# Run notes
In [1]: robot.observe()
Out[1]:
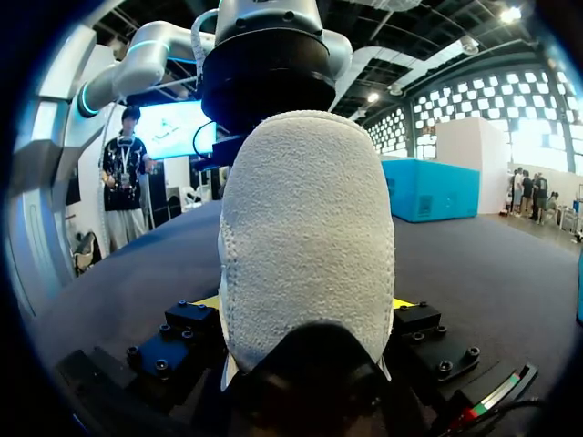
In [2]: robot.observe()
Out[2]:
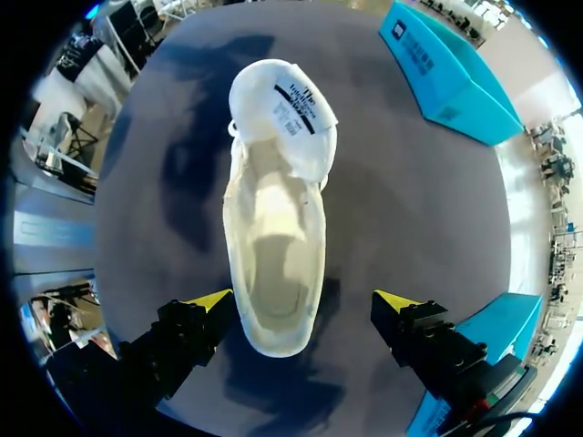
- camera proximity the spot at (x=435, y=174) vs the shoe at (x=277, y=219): The shoe at (x=277, y=219)
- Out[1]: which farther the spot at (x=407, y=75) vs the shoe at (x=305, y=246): The spot at (x=407, y=75)
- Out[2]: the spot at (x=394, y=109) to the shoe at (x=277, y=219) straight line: 28 cm
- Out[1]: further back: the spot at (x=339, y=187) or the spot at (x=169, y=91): The spot at (x=169, y=91)
